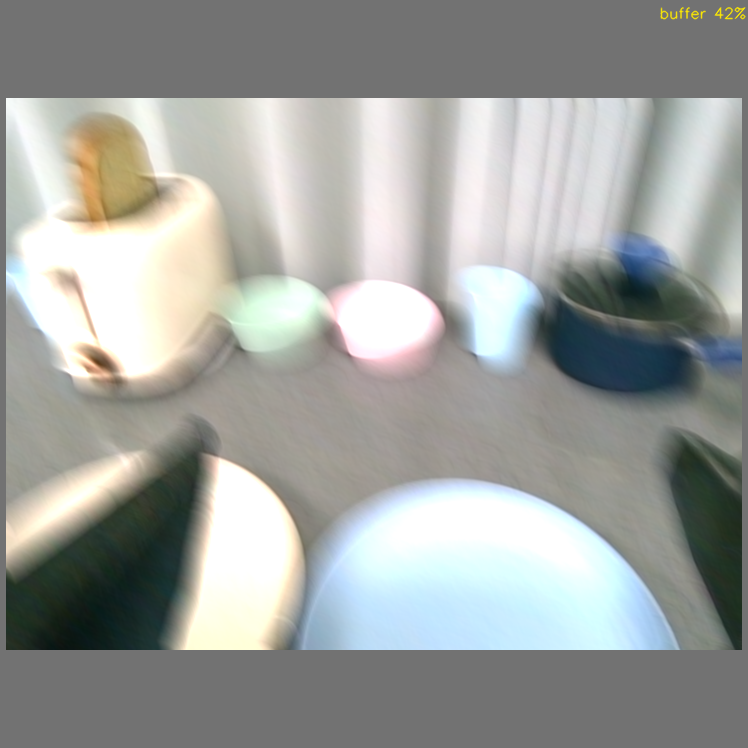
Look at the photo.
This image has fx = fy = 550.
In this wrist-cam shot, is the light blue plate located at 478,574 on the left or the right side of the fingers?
Right.
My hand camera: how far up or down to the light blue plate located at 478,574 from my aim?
0.274 m down.
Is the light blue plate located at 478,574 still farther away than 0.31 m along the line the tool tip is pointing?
No.
